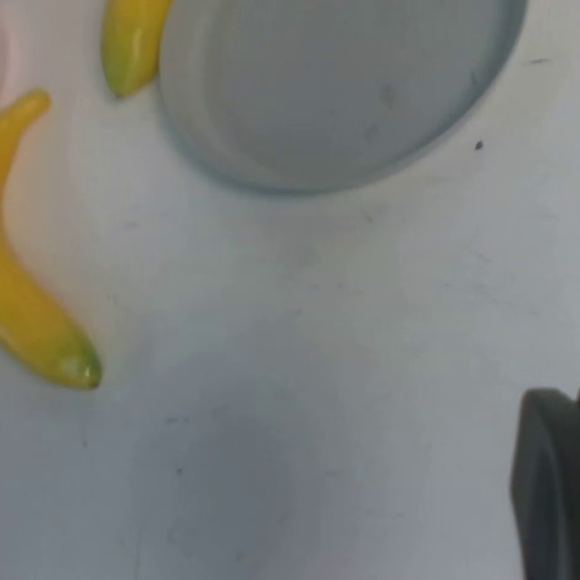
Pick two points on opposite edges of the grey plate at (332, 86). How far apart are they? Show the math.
Actual size ≈ 17.2 cm
Opposite edges: (160, 97), (479, 97)
Apparent size = 479 − 160 = 319 px
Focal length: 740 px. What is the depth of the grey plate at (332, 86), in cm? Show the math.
Distance = focal length × actual size / apparent size = 740 × 17.2 / 319 = 39.9 cm
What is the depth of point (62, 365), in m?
0.356
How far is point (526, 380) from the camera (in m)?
0.308
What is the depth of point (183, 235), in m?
0.388
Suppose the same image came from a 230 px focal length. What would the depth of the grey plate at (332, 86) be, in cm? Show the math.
Distance = focal length × actual size / apparent size = 230 × 17.2 / 319 = 12.4 cm
